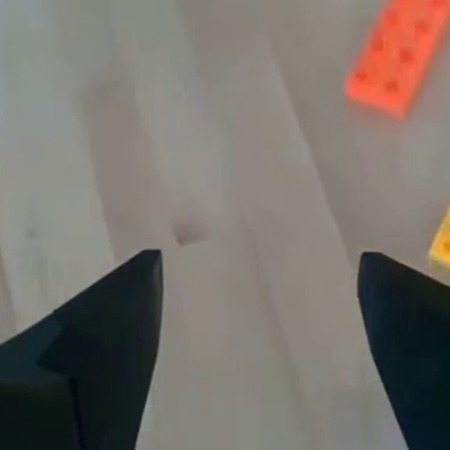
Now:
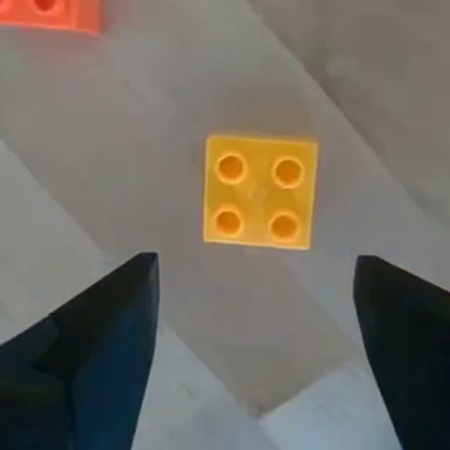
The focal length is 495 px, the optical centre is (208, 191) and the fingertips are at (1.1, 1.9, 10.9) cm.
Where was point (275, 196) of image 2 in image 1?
out of view
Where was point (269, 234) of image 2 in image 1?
out of view
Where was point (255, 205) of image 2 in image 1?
out of view
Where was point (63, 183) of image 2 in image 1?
[339, 195]
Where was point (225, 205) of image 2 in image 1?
out of view
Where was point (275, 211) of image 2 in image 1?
out of view
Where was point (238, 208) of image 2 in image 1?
out of view
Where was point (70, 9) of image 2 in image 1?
[402, 99]
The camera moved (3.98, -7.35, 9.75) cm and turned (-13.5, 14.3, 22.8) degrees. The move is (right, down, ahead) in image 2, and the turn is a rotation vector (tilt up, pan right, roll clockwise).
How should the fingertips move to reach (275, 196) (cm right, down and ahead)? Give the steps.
Match in image 1: out of view, so can't triangulate
Depth by eye: about 15.1 cm
Right of the camera = (x - centre x) * depth / focal length = (275 - 208) * 15.1 / 495 = 2.0 cm
Down from the camera = (y - centre y) * depth / focal length = (196 - 191) * 15.1 / 495 = 0.2 cm
Offset = (right, down, depth) - fingertips = (2.0, 0.2, 15.1) - (1.1, 1.9, 10.9) = (0.9, -1.7, 4.2) cm
If I closed now, would that point be between the fingertips? no
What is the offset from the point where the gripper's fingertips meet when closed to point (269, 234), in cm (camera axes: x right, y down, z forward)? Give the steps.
Match in image 1: out of view, so can't triangulate
Depth by eye: about 15.1 cm
Right of the camera = (x - centre x) * depth / focal length = (269 - 208) * 15.1 / 495 = 1.9 cm
Down from the camera = (y - centre y) * depth / focal length = (234 - 191) * 15.1 / 495 = 1.3 cm
Offset = (right, down, depth) - fingertips = (1.9, 1.3, 15.1) - (1.1, 1.9, 10.9) = (0.8, -0.6, 4.2) cm
If I closed now, would that point be between the fingertips? no
